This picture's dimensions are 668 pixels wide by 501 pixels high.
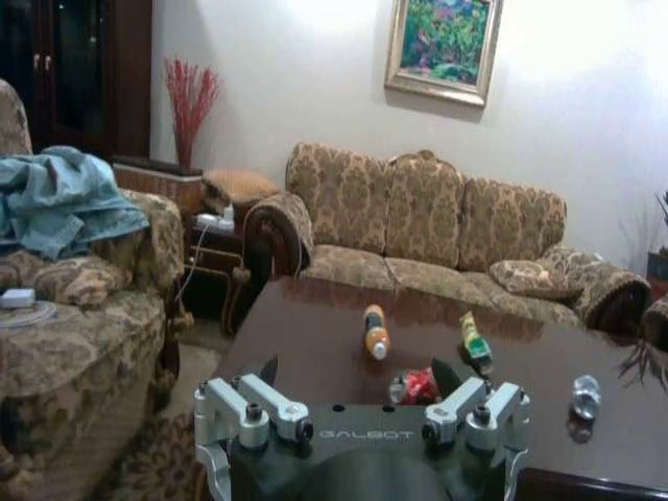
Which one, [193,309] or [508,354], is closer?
[508,354]

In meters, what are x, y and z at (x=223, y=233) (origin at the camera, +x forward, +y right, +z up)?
(1.889, -0.643, 0.074)

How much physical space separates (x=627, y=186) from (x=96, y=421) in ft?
11.341

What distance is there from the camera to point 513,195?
2.365m

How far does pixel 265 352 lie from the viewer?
2.842 feet

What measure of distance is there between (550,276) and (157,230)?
2073mm

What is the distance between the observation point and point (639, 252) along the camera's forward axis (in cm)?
270.2

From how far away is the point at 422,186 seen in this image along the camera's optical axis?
7.769ft

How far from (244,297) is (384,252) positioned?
96.9 cm

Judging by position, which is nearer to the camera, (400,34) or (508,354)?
(508,354)

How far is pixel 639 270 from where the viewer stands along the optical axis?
2704 mm

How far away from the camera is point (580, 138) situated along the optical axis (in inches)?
101.77

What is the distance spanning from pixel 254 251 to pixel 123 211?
70.9 cm

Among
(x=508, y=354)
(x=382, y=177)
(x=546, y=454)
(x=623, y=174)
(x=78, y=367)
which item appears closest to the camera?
(x=546, y=454)

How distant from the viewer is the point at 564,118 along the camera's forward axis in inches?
101.10

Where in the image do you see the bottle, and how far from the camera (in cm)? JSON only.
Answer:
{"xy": [376, 332], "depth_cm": 92.8}

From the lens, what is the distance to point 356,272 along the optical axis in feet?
6.073

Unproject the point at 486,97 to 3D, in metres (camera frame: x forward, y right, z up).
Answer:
(2.544, 1.112, 0.865)
